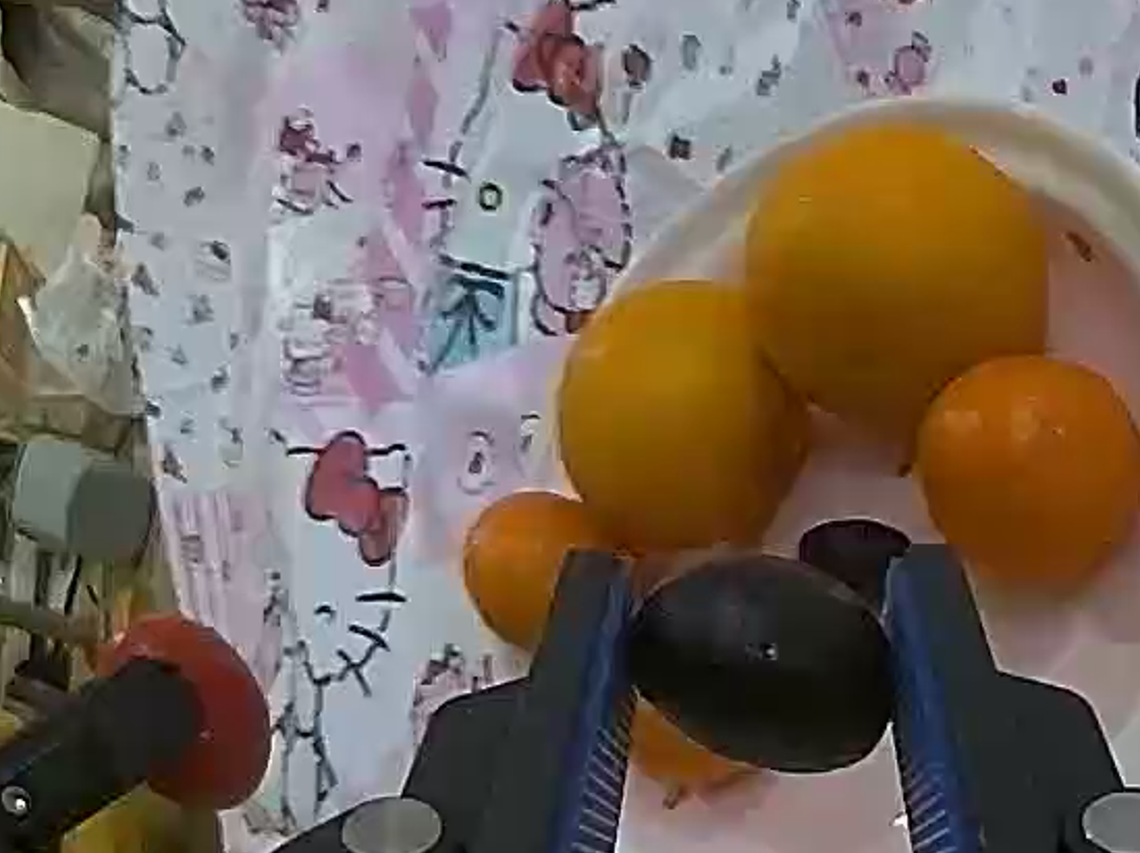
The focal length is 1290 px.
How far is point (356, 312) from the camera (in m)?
0.43
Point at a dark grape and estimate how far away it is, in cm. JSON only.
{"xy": [763, 665], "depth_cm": 11.0}
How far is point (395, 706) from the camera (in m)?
0.35
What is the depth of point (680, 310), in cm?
28.2
